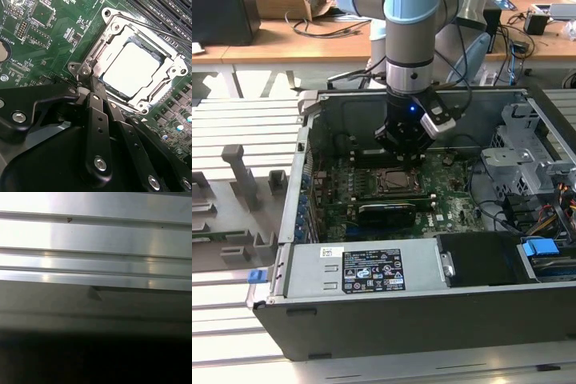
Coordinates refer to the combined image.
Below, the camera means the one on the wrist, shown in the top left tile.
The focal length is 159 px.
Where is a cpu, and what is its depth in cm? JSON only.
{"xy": [133, 70], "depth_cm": 14.9}
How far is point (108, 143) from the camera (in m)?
0.079
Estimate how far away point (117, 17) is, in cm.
13.2
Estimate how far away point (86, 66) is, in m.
0.150
